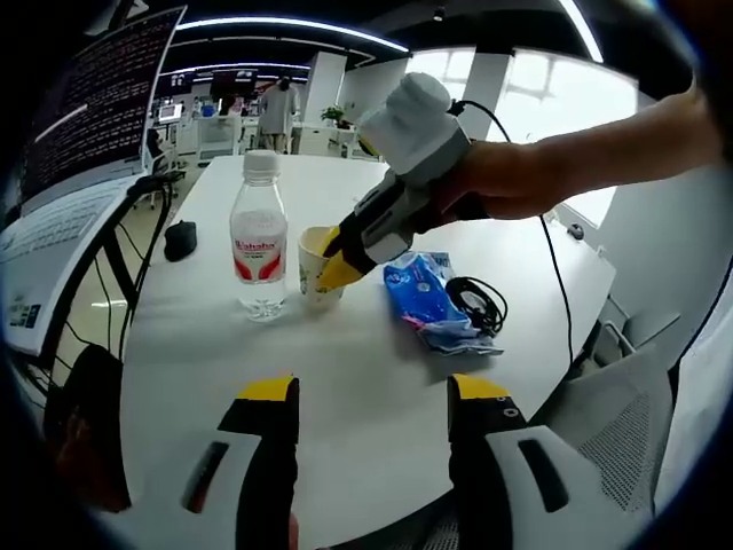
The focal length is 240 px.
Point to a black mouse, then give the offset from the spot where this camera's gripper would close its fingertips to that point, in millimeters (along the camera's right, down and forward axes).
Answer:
(179, 238), offset (-296, -103, 155)

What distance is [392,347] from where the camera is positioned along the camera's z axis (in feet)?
0.869

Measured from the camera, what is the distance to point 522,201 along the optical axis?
158mm

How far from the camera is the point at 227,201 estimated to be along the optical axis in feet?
1.534

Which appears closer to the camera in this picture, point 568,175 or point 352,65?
point 568,175

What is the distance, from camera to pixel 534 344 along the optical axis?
316 mm

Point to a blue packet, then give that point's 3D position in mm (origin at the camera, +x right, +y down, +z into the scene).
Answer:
[418, 292], at (60, 26, 318)

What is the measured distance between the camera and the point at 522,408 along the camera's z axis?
0.219 meters

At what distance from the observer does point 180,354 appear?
0.591 ft

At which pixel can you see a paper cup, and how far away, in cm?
(313, 266), 24.2 cm

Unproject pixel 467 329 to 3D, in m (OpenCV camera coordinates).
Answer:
(0.109, 0.066, 0.262)

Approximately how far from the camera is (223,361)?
19.6 centimetres

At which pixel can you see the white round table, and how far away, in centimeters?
(345, 367), 23.2 centimeters

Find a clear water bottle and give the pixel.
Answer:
(259, 246)

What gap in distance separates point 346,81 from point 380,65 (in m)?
1.551

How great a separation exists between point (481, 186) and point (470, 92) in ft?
12.236

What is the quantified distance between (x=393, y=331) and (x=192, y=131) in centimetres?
524.3

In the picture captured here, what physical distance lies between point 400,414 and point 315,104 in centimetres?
627.1

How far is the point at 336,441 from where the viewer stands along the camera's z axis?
16.6cm

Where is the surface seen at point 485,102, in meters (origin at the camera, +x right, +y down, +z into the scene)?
(1.509, -2.314, 2.417)

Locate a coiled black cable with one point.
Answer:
[475,300]

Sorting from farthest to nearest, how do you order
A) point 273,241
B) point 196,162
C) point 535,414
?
point 196,162 → point 535,414 → point 273,241

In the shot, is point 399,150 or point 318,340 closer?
point 399,150
